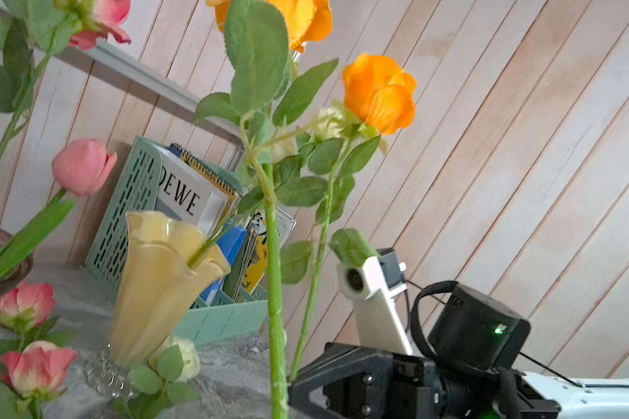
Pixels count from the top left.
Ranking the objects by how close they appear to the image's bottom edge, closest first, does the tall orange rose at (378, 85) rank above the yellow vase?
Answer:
No.
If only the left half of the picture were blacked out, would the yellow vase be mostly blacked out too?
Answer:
Yes.
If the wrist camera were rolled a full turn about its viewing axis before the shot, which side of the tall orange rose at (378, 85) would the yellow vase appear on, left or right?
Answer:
Left.
